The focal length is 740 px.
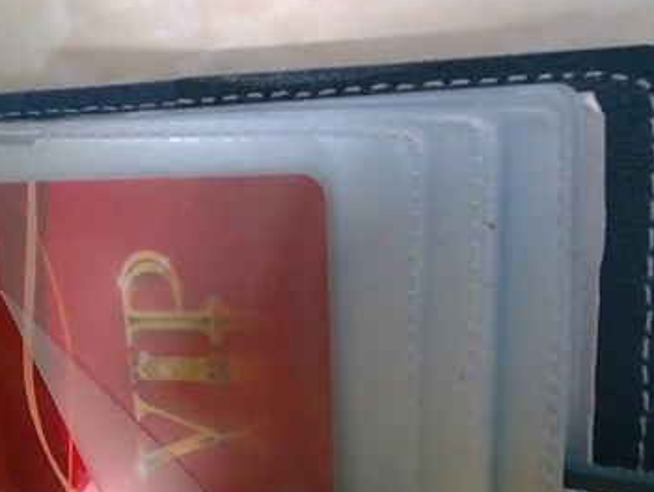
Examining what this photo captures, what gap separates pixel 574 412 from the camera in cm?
8.2

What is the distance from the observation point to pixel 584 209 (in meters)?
0.08

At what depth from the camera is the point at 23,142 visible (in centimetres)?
9.2

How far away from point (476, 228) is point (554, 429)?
2.3 cm

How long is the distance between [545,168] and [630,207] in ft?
0.03

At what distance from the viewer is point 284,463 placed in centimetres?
8.7

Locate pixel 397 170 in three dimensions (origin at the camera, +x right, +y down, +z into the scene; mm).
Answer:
(8, -8, 81)

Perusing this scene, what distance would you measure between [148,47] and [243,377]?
0.04m

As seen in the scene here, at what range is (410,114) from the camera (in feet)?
0.27

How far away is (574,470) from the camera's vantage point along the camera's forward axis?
79 millimetres

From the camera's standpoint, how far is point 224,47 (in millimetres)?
94

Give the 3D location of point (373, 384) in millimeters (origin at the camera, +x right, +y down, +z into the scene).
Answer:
(5, 16, 85)

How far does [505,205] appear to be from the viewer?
0.262 feet

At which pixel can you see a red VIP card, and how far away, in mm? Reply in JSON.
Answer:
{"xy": [196, 332], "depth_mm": 86}

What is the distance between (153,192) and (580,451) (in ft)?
0.19
